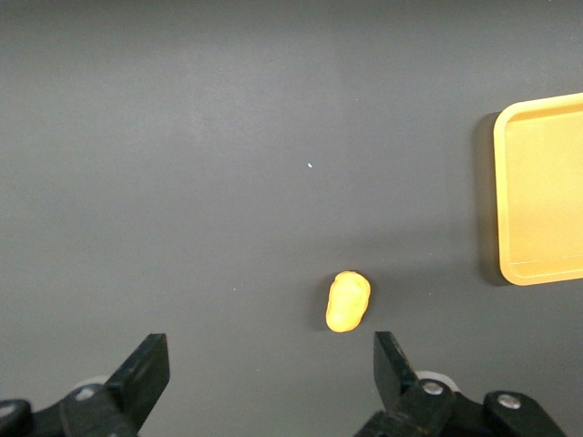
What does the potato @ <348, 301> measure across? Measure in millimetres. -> Roughly 60 mm.
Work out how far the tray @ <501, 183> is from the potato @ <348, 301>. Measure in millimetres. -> Roughly 277 mm.
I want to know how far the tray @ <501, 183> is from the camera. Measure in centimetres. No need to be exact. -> Roughly 50 cm.
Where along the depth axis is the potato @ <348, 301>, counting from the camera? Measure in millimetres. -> Roughly 511 mm.
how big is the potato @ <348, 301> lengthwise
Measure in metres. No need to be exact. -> Roughly 0.09 m.
